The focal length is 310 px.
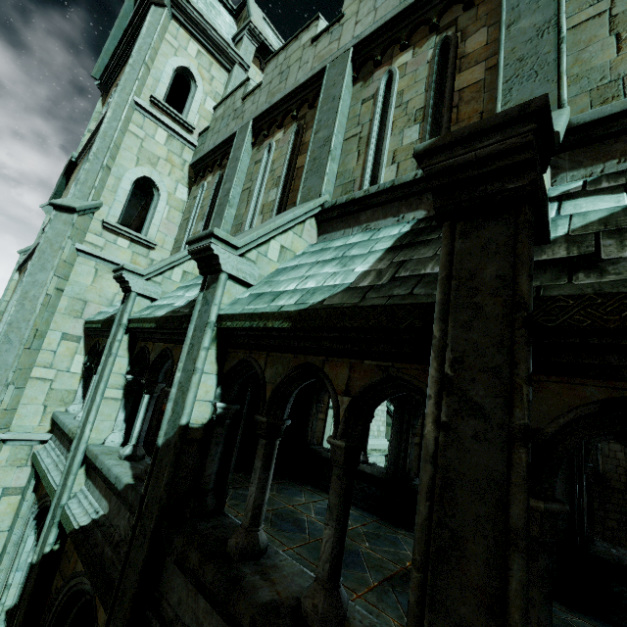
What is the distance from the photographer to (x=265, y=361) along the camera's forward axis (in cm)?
348

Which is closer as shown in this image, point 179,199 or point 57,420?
point 57,420

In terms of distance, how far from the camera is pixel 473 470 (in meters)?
1.60

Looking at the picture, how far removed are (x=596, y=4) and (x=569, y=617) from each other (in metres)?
8.16

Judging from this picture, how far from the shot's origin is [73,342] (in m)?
8.18

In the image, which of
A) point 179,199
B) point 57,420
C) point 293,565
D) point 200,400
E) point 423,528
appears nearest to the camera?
point 423,528

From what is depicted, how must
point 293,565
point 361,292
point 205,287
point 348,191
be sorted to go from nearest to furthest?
point 361,292, point 293,565, point 205,287, point 348,191

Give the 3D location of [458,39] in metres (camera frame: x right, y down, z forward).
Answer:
(2.16, -4.07, 4.66)

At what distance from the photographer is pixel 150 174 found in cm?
969

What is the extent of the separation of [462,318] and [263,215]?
19.1 feet

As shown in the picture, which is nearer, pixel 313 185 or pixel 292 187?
pixel 313 185

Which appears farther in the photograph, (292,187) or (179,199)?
(179,199)

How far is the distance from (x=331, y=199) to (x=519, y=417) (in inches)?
187

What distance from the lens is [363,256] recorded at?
350 cm

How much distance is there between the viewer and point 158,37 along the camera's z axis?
9867 mm

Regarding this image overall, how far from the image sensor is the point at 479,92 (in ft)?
13.6

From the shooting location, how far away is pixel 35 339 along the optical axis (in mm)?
7488

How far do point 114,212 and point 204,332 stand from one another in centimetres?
745

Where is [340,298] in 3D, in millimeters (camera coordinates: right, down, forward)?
(234, -132, 2725)

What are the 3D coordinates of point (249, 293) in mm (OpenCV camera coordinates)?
(-827, -259, 4039)

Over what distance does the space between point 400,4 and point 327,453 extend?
10.0 metres

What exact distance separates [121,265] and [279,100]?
17.3 ft

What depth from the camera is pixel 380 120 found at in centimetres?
533
